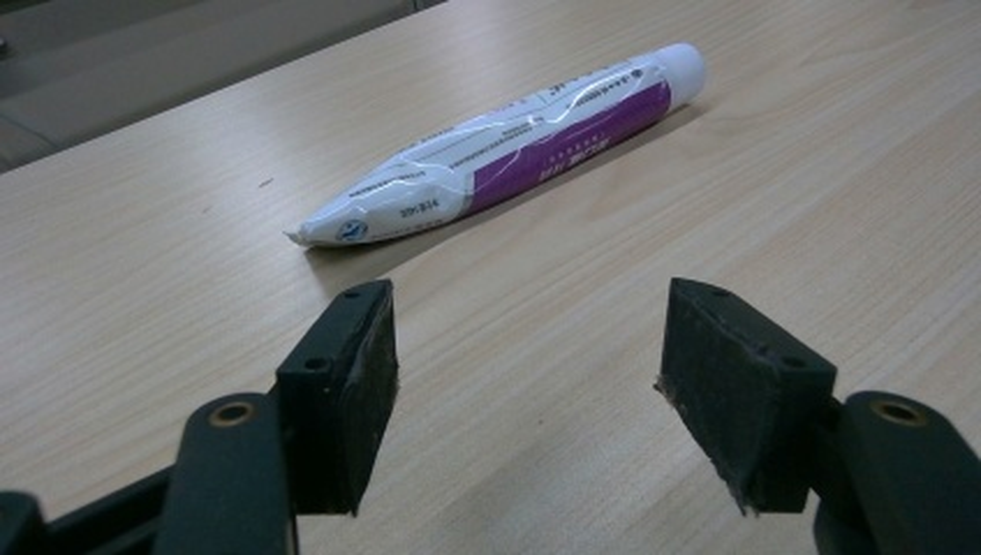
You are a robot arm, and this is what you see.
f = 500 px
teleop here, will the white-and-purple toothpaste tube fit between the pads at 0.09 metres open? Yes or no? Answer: yes
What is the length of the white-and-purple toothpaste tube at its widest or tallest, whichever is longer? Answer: 0.192 metres
